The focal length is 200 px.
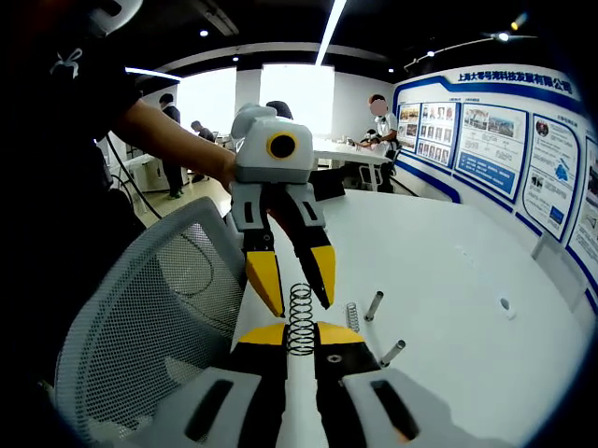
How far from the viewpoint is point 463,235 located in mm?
544

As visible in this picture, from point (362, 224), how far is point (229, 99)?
4831mm

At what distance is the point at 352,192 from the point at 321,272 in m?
0.716

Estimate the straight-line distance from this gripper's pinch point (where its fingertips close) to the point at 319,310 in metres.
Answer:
0.183

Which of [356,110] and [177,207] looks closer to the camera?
[177,207]

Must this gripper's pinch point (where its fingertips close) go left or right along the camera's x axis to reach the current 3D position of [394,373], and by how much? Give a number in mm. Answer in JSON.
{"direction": "right", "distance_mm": 28}

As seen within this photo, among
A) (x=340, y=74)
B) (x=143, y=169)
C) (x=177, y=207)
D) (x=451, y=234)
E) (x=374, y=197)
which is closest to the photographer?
(x=451, y=234)

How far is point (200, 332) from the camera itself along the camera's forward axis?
0.244 meters

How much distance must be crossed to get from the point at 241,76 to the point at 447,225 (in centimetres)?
500.9

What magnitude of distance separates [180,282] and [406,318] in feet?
1.196

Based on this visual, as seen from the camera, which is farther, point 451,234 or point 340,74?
point 340,74

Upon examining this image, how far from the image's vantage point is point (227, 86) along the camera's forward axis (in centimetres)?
352.8

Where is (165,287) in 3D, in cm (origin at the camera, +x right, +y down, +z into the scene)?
(-18.9, 7.9, 21.7)

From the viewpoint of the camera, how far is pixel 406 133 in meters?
3.346

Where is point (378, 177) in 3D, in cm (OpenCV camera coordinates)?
(98.3, -68.3, 234.8)

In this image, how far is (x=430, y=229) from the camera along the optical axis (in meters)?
0.566

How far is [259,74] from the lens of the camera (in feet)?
11.261

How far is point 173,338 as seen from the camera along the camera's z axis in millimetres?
198

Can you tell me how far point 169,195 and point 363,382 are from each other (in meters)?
3.649

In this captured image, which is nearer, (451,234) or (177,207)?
(451,234)

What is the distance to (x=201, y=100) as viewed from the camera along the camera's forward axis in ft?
11.955

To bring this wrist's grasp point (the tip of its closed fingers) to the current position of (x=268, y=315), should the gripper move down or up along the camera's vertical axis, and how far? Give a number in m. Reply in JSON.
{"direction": "down", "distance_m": 0.068}

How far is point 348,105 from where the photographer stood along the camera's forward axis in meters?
3.846

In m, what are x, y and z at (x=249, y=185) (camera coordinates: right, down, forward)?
(-0.051, -0.044, 0.185)

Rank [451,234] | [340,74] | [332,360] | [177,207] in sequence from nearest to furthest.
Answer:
[332,360]
[451,234]
[177,207]
[340,74]

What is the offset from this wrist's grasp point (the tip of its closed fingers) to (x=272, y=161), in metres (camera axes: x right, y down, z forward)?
(-0.032, -0.125, 0.048)

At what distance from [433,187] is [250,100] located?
4.225 m
